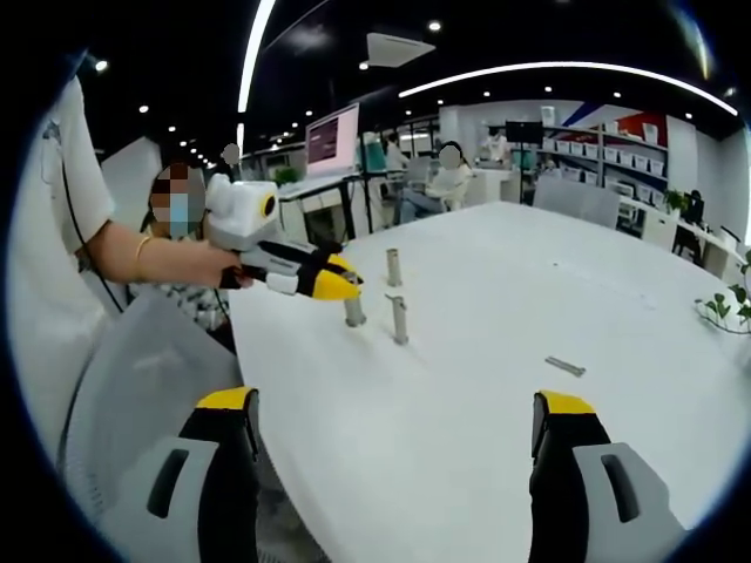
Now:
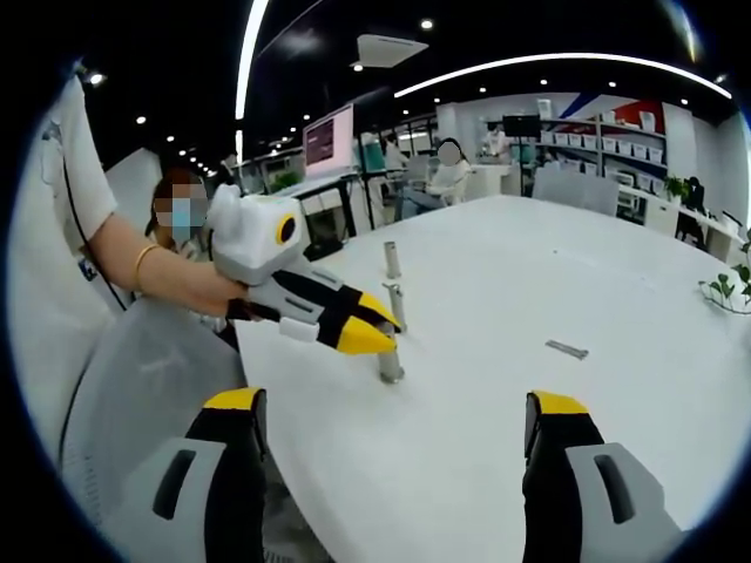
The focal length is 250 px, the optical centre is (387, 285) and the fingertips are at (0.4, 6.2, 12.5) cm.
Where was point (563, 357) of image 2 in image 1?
[561, 374]
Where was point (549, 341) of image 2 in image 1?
[548, 358]
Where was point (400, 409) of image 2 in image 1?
[397, 415]
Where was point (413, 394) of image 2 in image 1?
[411, 402]
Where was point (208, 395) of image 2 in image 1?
[201, 395]
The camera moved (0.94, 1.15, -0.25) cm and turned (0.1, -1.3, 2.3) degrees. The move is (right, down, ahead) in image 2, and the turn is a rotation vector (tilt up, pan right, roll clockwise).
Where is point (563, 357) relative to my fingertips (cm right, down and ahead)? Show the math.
Same point in image 1: (561, 374)
Lens distortion: too large to triangulate
Depth ~ 21.8 cm
Right of the camera ~ 19.4 cm
Down from the camera ~ 8.0 cm
From the fingertips = (right, down, depth) - fingertips = (19.4, 8.0, 21.8) - (0.4, 6.2, 12.5) = (19.0, 1.8, 9.3) cm
Between the fingers? no
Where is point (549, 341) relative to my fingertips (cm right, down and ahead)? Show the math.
Same point in image 1: (548, 358)
Lens distortion: too large to triangulate
Depth ~ 24.4 cm
Right of the camera ~ 19.0 cm
Down from the camera ~ 6.6 cm
From the fingertips = (right, down, depth) - fingertips = (19.0, 6.6, 24.4) - (0.4, 6.2, 12.5) = (18.6, 0.4, 11.9) cm
Between the fingers? no
